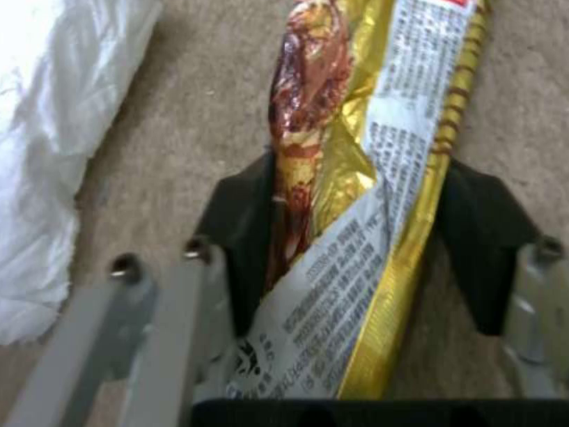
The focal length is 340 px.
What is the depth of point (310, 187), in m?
0.116
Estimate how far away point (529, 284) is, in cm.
8.0
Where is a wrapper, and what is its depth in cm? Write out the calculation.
Location: (362, 142)
Endpoints: (272, 139), (443, 183)
Size in the image = √((443 − 272)² + (183 − 139)²) = 177 px
True size ≈ 6.2 cm
Distance from the camera = focal length × true size ÷ size in the image = 340 × 6.2 ÷ 177 = 11.9 cm
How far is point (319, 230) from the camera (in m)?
0.114
